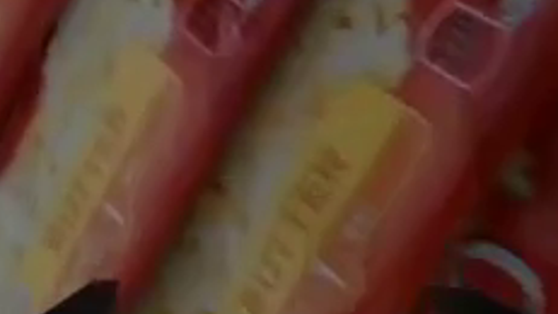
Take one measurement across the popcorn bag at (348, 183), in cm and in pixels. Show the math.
Real size ≈ 4.9 cm
Edges: (245, 125), (451, 241)
Size in the image = √((451 − 245)² + (241 − 125)²) = 236 px
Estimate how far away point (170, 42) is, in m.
0.170
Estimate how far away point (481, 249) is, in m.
0.159
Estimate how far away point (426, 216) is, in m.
0.149
